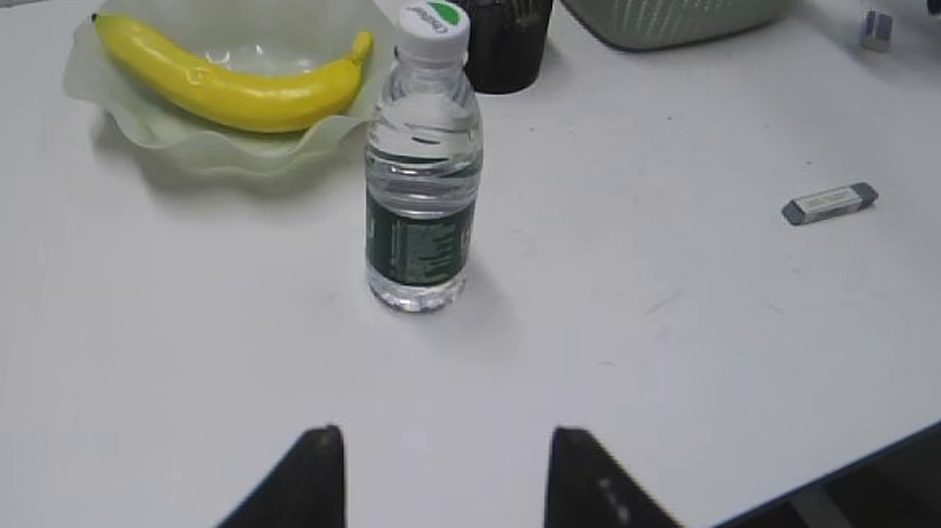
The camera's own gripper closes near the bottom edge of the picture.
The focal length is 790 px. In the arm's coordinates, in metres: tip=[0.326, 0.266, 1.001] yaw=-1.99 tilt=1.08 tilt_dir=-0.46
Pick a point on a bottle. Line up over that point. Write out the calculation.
Bottle: at (424, 142)
Going straight down, the gripper lands: below the image
Offset right in the image ~ 0.004 m
Offset up in the image ~ 0.230 m
Image right, in the arm's axes = (cos(yaw), sin(yaw)) = (cos(-1.99), sin(-1.99)) = (-0.407, -0.913)
Image up, in the arm's axes = (-sin(yaw), cos(yaw)) = (0.913, -0.407)
Move = offset right * image right + offset up * image up = 0.004 * (-0.407, -0.913) + 0.230 * (0.913, -0.407) = (0.208, -0.097) m
Goal = tip + move = (0.326, 0.266) + (0.208, -0.097) = (0.534, 0.169) m
Length of the move = sqrt(0.208**2 + (-0.097)**2) = 0.230 m
Already lined up (within 0.02 m)? 0.230 >= 0.02, so no
